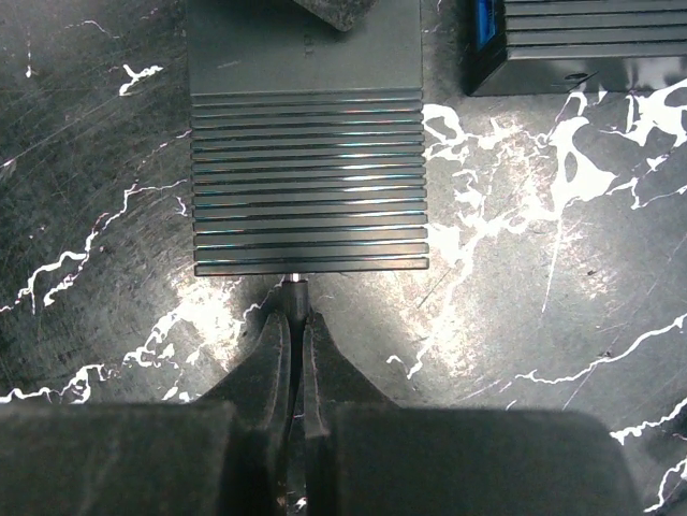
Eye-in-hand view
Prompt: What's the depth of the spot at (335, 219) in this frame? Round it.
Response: 13 centimetres

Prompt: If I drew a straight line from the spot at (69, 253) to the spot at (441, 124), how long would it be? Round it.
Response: 13 centimetres

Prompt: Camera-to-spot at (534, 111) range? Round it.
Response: 16 centimetres

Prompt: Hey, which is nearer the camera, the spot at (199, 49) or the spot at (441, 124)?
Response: the spot at (199, 49)

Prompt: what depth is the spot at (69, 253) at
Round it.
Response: 15 centimetres

